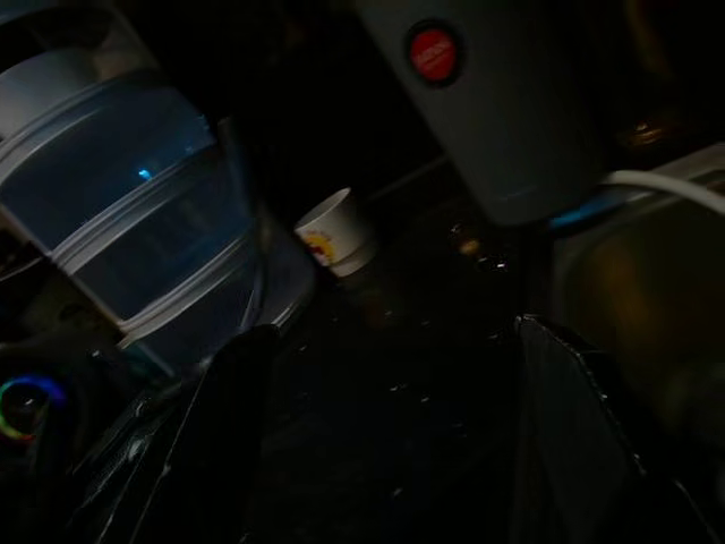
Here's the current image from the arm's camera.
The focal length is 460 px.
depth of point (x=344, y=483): 0.255 m
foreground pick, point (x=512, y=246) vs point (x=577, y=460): point (x=577, y=460)
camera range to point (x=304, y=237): 0.530 m
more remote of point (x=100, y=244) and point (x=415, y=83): point (x=100, y=244)
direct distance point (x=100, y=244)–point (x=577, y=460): 0.501 m
